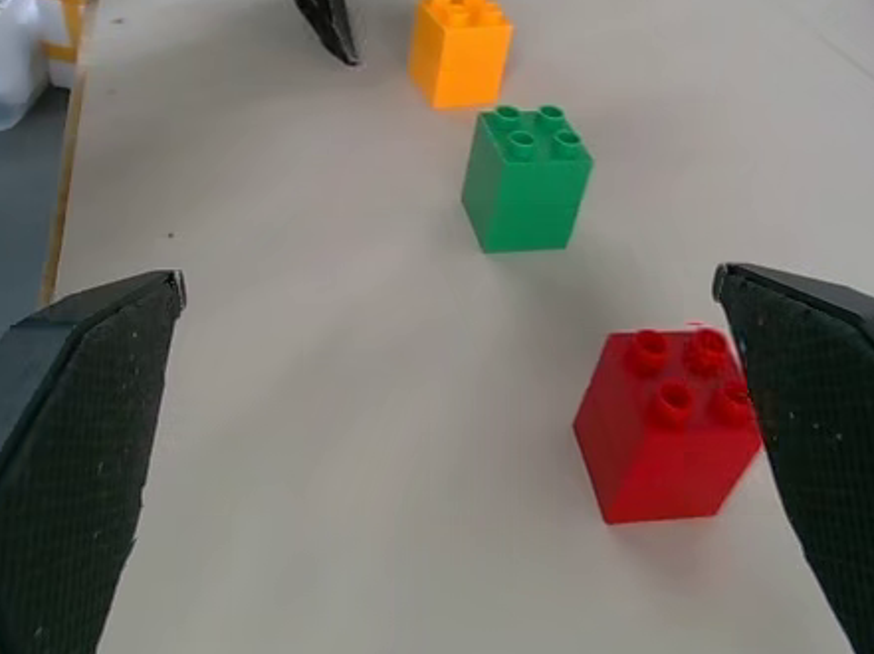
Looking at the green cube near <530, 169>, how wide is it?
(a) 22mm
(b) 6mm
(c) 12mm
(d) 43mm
d
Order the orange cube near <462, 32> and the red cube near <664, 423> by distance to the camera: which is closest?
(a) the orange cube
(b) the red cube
b
